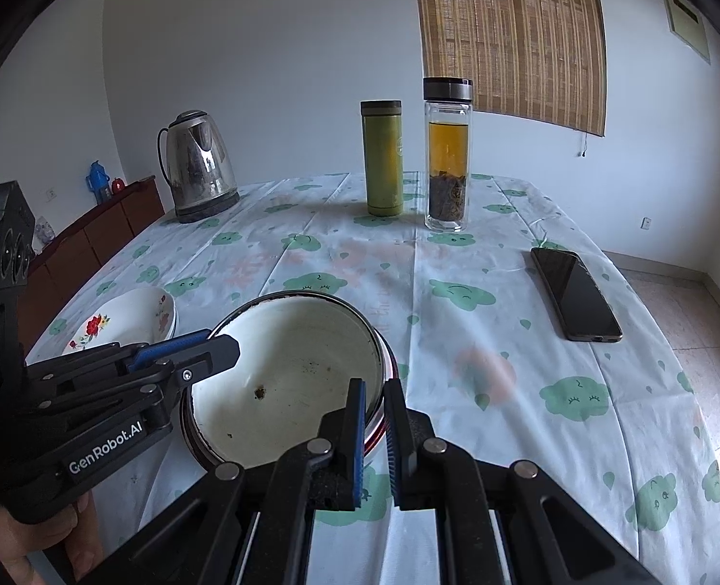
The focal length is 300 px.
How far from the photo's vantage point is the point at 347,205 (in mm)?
517

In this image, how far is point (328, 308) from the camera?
167 mm

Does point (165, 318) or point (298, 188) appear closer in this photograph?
point (165, 318)

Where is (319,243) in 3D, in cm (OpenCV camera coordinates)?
(-5.6, -6.7, 40.0)

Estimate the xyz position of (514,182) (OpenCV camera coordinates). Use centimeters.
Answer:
(36.7, -26.9, 60.8)

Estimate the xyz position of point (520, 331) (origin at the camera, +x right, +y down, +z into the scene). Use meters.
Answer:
(0.148, 0.034, 0.243)

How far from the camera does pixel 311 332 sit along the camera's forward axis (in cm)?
17.5

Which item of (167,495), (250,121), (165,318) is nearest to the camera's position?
(167,495)

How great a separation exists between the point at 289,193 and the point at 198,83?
1760mm

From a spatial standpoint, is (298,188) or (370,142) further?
(298,188)

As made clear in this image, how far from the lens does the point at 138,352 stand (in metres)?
0.12

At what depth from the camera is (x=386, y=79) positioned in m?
1.36

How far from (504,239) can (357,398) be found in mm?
361

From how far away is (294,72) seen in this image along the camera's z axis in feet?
4.53

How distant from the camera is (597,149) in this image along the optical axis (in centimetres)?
126.1

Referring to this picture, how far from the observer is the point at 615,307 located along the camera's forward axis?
0.811 feet

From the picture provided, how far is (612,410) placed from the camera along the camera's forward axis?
160 mm

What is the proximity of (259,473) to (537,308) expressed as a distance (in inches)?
11.35

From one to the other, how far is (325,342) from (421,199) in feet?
1.36

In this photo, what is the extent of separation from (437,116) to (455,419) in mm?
347

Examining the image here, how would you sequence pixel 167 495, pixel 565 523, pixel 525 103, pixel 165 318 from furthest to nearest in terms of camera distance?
pixel 525 103
pixel 165 318
pixel 167 495
pixel 565 523

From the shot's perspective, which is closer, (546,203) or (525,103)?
(546,203)

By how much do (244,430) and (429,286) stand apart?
0.22 meters
